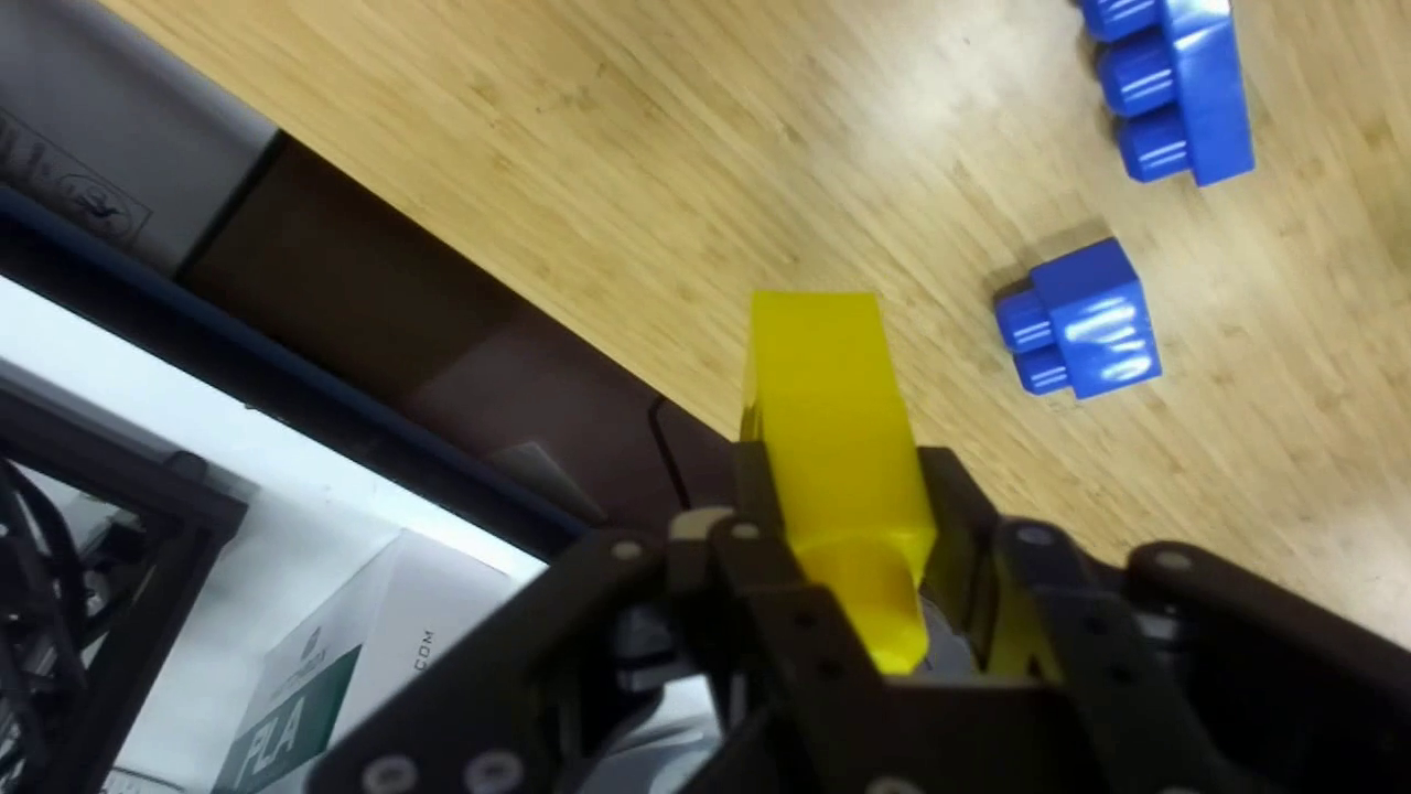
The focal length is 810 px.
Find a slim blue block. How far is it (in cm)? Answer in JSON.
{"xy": [1075, 323], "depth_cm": 35.1}
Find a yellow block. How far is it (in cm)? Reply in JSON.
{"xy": [825, 409], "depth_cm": 16.4}
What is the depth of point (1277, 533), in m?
0.511
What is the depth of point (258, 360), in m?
0.412
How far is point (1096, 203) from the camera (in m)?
0.344
